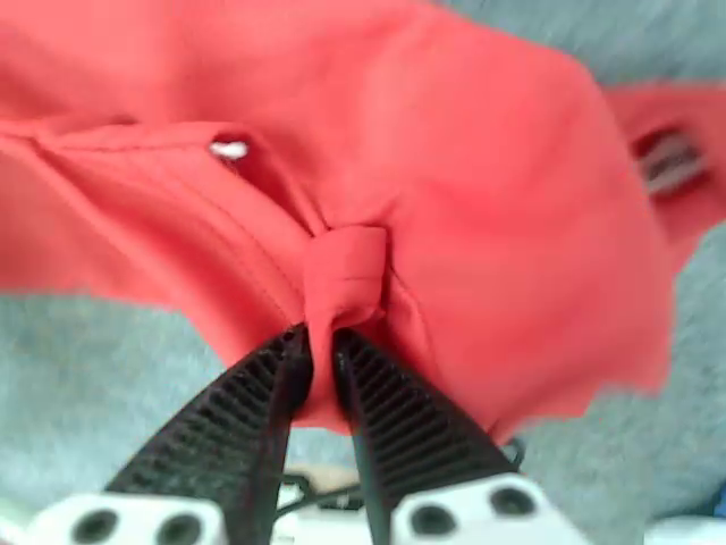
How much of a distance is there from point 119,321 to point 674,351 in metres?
0.21

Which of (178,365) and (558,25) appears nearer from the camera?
(558,25)

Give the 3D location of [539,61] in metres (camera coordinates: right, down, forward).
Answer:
(0.045, -0.050, 0.127)

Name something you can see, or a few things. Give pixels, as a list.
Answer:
- red shirt [454, 204]

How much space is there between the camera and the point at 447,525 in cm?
7.5

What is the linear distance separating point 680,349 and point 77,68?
219mm

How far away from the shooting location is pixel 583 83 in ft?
0.42

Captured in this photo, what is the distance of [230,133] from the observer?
138 millimetres

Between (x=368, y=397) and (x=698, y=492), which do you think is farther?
(x=698, y=492)

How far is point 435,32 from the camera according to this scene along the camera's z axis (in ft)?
0.41

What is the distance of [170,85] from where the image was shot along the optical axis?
0.14 m

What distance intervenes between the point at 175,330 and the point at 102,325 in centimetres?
2.9

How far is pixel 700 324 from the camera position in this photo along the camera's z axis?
0.609 ft

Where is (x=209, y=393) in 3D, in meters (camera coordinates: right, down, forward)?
(-0.029, 0.025, 0.103)

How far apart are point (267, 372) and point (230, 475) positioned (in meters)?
0.03

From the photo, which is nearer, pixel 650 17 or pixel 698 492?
pixel 650 17

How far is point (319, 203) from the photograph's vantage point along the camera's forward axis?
0.15 meters

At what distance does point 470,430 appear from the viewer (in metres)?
0.09
